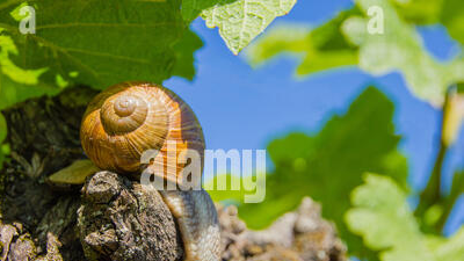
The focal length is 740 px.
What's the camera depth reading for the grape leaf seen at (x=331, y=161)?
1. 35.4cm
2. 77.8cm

1

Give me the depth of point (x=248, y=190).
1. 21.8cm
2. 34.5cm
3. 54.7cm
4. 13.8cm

2

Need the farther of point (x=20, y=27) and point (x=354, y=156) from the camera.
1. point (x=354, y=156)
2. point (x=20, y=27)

1

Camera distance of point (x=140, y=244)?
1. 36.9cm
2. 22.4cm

2

